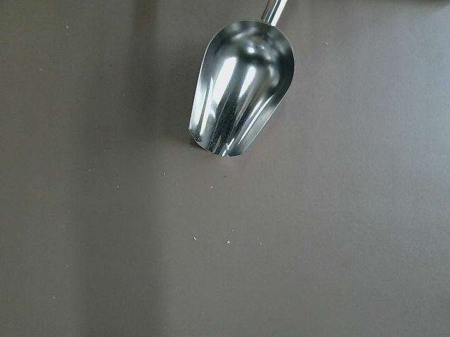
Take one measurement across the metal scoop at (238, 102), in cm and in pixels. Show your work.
True size ≈ 14.6 cm
Edge pixels: (225, 156), (259, 20)
Apparent size = √((259 - 225)² + (156 - 20)²) = 140 px
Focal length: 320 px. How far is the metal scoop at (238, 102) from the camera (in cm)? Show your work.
Distance from the camera = focal length · true size / apparent size = 320 · 14.6 / 140 = 33.4 cm
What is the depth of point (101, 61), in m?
0.371
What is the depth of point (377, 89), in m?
0.392
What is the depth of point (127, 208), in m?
0.373
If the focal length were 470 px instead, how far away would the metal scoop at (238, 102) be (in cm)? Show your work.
Distance from the camera = focal length · true size / apparent size = 470 · 14.6 / 140 = 49.0 cm
